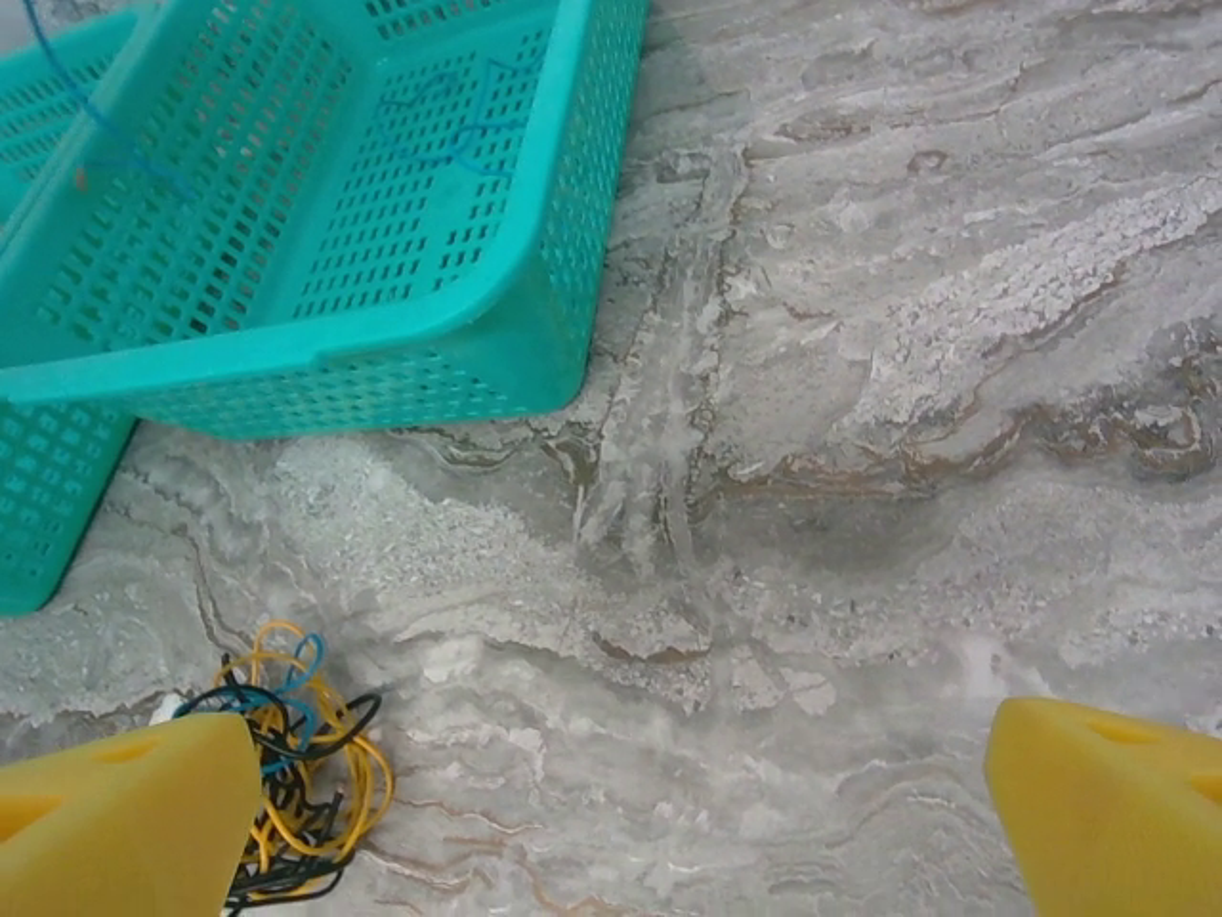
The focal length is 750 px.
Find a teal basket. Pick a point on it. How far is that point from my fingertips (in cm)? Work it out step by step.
Where the fingertips would meet: at (622, 741), depth ≈ 9.3 cm
Teal basket: at (358, 247), depth ≈ 39.7 cm
Forward = object depth - fingertip depth = 39.7 - 9.3 = 30.4 cm
Right of the fingertips ≈ -13.8 cm
Down from the fingertips ≈ -14.9 cm
Straight-line distance = √(forward² + right² + down²) = √(30.4² + (-13.8)² + (-14.9)²) = 36.6 cm
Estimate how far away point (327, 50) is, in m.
0.453
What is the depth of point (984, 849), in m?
0.183
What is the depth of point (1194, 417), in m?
0.210
